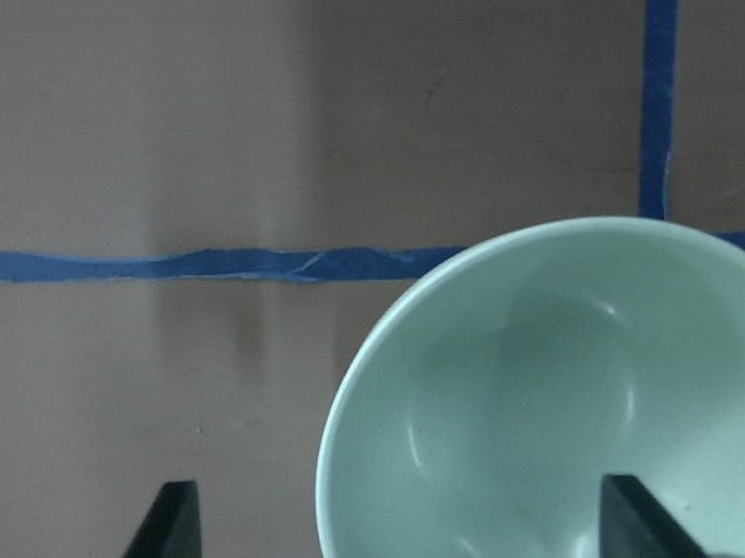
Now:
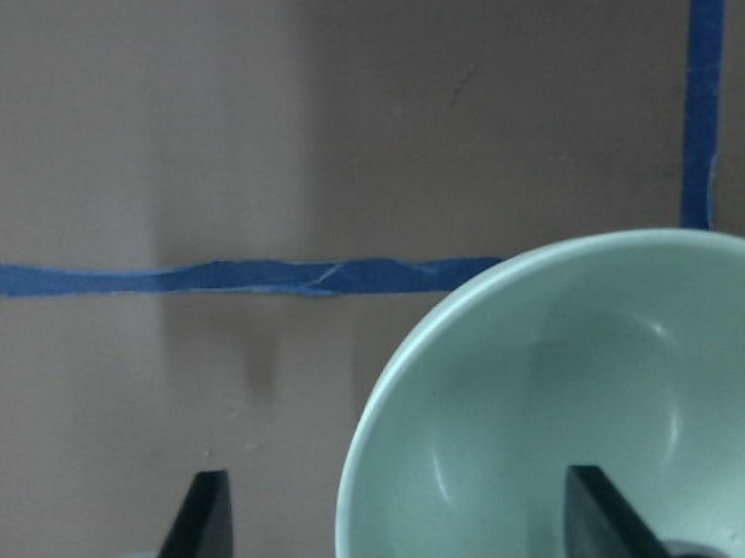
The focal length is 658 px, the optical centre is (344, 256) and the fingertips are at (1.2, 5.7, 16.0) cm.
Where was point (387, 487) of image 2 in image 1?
[365, 458]
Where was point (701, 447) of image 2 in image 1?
[657, 425]
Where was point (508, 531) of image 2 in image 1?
[482, 503]
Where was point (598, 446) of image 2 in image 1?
[563, 424]
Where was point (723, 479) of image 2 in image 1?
[678, 454]
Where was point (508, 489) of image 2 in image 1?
[481, 464]
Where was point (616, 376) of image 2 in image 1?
[579, 359]
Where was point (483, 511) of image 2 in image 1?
[457, 485]
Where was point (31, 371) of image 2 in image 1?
[34, 353]
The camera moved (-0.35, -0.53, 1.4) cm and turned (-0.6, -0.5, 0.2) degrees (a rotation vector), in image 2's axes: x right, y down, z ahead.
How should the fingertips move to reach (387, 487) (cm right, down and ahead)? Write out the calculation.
In image 1: (365, 458)
Lens distortion: small
Corrected for the turn = (365, 458) rotated by (0.6, 0.5, -0.2) degrees = (371, 450)
Parallax in y = 450 - 487 = -37 px
Pixels from centre = 450 - 256 = 194 px
Depth = (focal length * move down - pixels from centre * move ahead) / parallax = (658 * (-0.53) - 194 * 1.4) / (-37) = (-348.74 - 271.6) / (-37) = -620.34 / (-37) = 16.8 cm
Right of the camera = (x - centre x) * depth / focal length = (387 - 344) * 16.8 / 658 = 1.1 cm
Down from the camera = (y - centre y) * depth / focal length = (487 - 256) * 16.8 / 658 = 5.9 cm
Offset = (right, down, depth) - fingertips = (1.1, 5.9, 16.8) - (1.2, 5.7, 16.0) = (-0.1, 0.2, 0.8) cm
Is that point where the fingertips would close? maybe
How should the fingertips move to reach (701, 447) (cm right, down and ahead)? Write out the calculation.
In image 1: (657, 425)
Lens distortion: small
Corrected for the turn = (657, 425) rotated by (0.6, 0.5, -0.2) degrees = (664, 417)
Parallax in x = 664 - 701 = -37 px
Pixels from centre = 664 - 344 = 320 px
Depth = (focal length * move right - pixels from centre * move ahead) / parallax = (658 * (-0.35) - 320 * 1.4) / (-37) = (-230.3 - 448) / (-37) = -678.3 / (-37) = 18.3 cm
Right of the camera = (x - centre x) * depth / focal length = (701 - 344) * 18.3 / 658 = 9.9 cm
Down from the camera = (y - centre y) * depth / focal length = (447 - 256) * 18.3 / 658 = 5.3 cm
Offset = (right, down, depth) - fingertips = (9.9, 5.3, 18.3) - (1.2, 5.7, 16.0) = (8.7, -0.4, 2.3) cm
Is that point where the fingertips would close? no
